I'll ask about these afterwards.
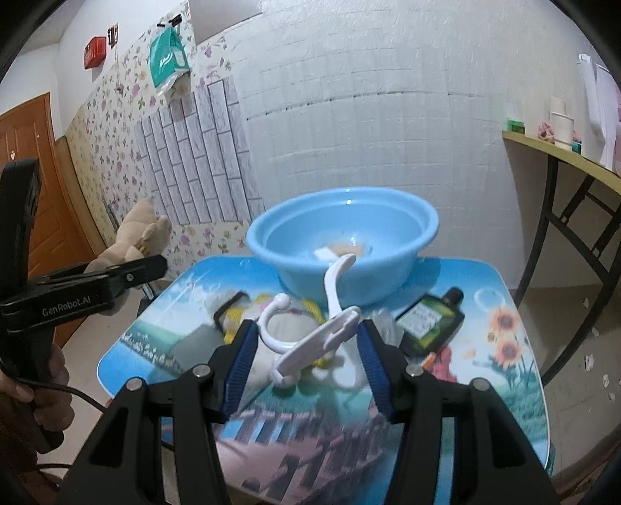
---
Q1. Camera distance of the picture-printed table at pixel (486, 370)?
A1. 167 mm.

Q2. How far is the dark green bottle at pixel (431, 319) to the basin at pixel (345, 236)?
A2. 221 mm.

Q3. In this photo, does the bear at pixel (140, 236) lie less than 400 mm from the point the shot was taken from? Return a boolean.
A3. True

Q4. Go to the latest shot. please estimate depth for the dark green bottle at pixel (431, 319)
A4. 217 mm.

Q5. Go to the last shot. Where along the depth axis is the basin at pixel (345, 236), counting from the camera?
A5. 403 mm.

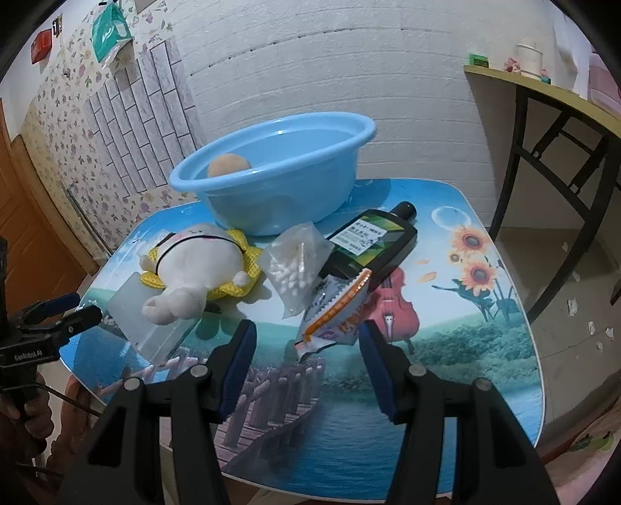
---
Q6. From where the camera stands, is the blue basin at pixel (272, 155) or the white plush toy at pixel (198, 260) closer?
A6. The white plush toy.

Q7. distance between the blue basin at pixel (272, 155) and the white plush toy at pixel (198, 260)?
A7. 254 mm.

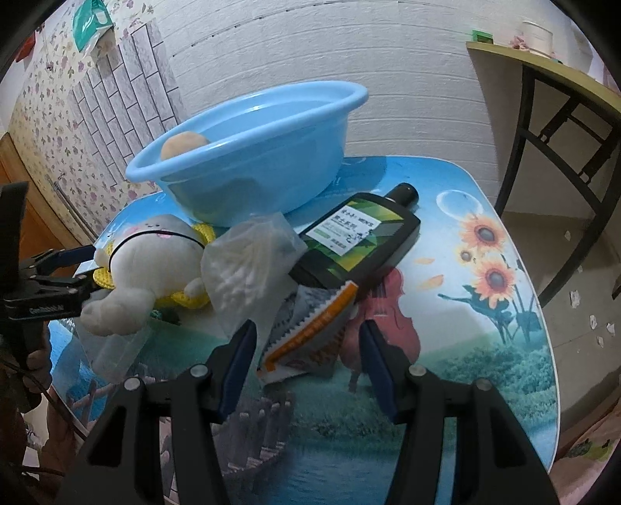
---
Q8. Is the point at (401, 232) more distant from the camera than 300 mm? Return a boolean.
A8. False

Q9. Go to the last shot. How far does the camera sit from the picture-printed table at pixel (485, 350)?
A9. 101 mm.

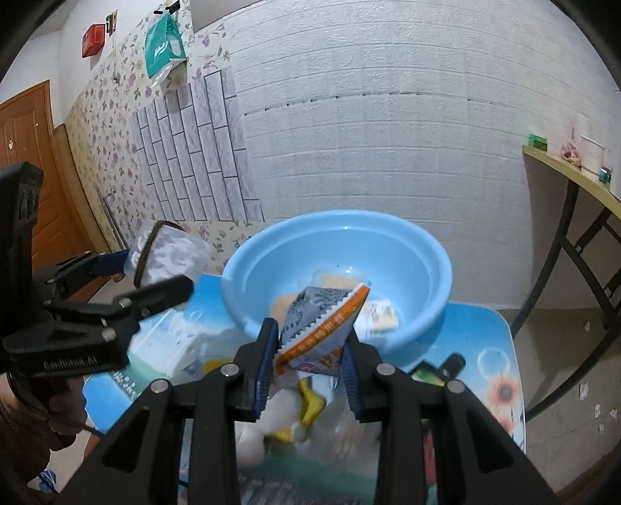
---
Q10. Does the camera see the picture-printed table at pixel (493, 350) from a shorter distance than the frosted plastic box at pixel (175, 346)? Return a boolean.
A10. True

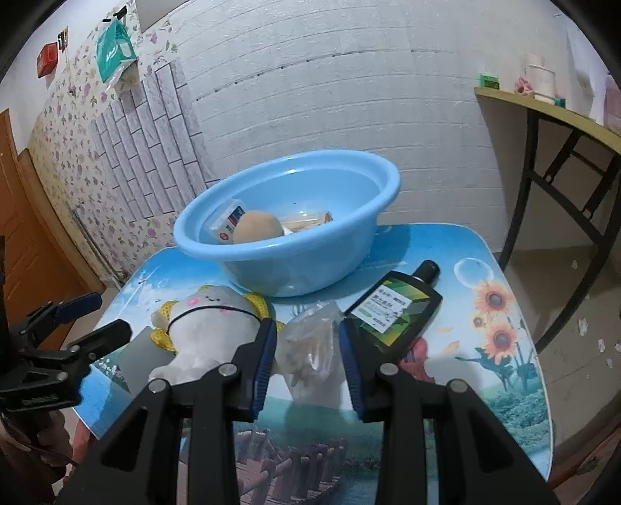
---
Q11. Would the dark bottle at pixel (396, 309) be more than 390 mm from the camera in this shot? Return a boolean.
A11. False

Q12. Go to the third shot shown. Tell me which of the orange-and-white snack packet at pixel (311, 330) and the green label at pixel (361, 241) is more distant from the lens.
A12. The green label.

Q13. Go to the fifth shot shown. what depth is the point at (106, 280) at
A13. 1389 mm.

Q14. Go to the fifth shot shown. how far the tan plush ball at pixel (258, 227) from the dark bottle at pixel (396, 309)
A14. 128 mm.

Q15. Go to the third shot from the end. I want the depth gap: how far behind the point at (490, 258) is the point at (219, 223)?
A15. 59 mm.

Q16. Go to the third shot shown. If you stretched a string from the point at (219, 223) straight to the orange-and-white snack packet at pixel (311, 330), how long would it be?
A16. 142 mm.

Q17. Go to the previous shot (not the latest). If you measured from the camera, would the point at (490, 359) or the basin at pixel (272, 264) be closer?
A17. The point at (490, 359).

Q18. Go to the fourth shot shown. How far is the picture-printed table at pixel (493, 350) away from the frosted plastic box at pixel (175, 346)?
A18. 424 mm.

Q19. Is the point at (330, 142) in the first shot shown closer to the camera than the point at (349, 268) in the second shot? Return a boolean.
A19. False

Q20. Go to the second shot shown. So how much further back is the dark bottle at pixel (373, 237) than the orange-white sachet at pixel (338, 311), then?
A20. 55 mm.

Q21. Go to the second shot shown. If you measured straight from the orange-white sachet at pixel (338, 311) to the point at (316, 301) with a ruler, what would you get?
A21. 16 mm.

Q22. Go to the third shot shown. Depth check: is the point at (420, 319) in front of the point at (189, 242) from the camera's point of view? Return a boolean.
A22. True

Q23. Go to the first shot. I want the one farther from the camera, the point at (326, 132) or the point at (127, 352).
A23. The point at (326, 132).

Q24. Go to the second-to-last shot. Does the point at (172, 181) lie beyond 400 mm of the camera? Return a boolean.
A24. True

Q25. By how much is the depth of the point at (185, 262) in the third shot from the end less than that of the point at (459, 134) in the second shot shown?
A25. 440 mm.

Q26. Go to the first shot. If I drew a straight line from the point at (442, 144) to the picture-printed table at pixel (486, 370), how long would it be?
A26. 671 mm.

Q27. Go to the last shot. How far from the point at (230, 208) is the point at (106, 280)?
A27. 1901 mm.

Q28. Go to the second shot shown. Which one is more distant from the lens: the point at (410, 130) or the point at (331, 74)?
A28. The point at (410, 130).

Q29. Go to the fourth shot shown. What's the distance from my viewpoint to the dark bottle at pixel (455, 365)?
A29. 192 mm.

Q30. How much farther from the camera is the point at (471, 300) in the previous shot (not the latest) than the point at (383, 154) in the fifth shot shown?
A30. 128 mm.

